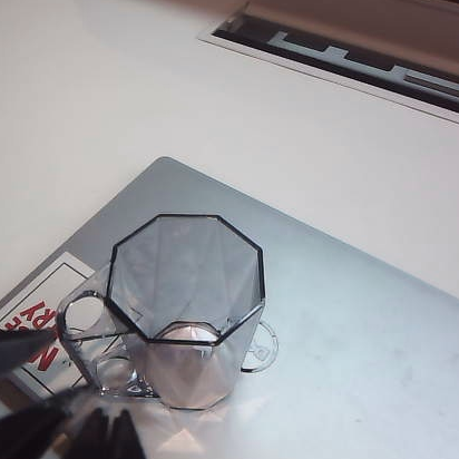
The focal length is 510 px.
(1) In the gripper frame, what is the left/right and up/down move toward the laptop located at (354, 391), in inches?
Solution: Move 4.9 inches right and 6.4 inches down.
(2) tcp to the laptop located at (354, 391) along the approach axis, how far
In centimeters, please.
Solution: That'd be 15.5 centimeters.
